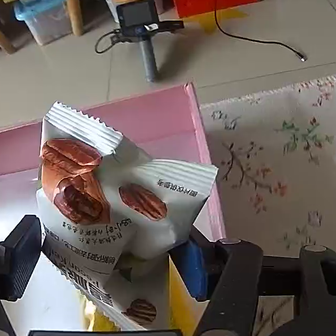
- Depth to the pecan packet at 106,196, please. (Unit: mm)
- around 113 mm
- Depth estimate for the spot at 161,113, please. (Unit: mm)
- around 271 mm
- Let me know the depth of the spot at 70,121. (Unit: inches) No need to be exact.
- around 5 in
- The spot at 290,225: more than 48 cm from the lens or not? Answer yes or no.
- no
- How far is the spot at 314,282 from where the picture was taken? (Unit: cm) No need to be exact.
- around 8 cm
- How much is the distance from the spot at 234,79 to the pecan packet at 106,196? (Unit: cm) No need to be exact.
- around 74 cm
